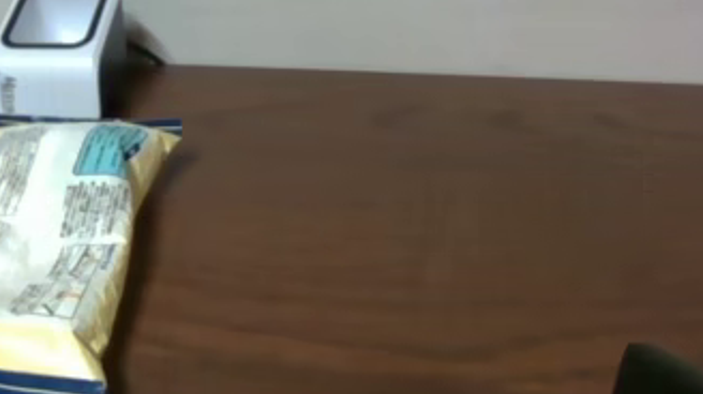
Operator: Compute the depth of pixel (26, 189) in camera coordinates.
Robot: 36.2 cm.
Operator: What is the depth separation between pixel (110, 189) and pixel (526, 195), the farther of the two?
Robot: 8.9 cm.
Operator: Can you tell how far pixel (346, 268) is from the camera?
Robot: 38.0 cm.
Operator: How far into the scene is pixel (397, 300), counting from the camera?
Robot: 36.1 cm.
Operator: How far is pixel (547, 270) from me, looking through this camera?
Robot: 38.8 cm.
Operator: Give me the depth of pixel (524, 86).
Robot: 58.6 cm.
Operator: Pixel (397, 300) from pixel (110, 189), distance?
Robot: 16.2 cm.
